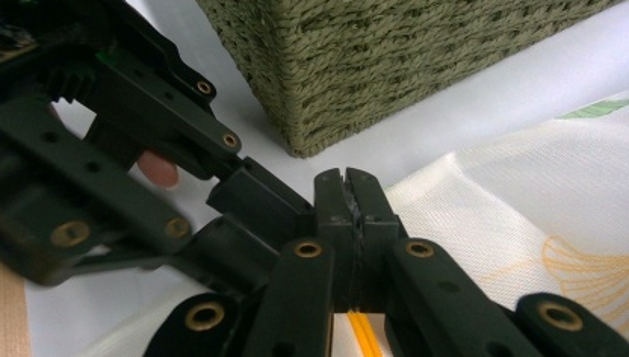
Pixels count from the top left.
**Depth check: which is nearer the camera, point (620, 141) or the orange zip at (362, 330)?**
The orange zip at (362, 330).

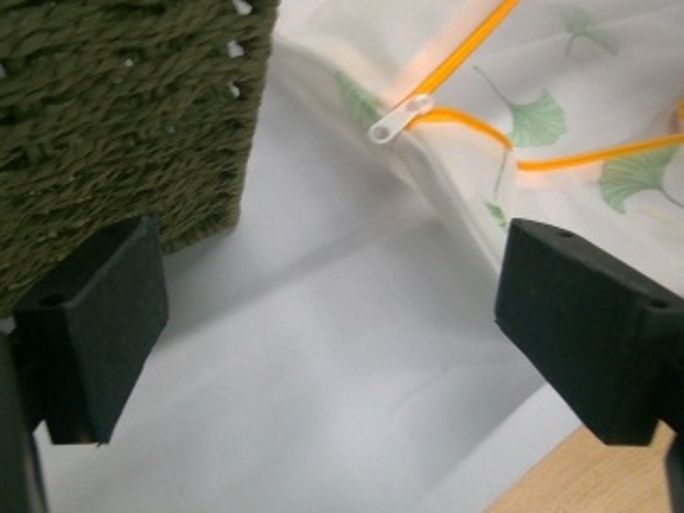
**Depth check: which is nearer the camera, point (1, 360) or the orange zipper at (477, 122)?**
Point (1, 360).

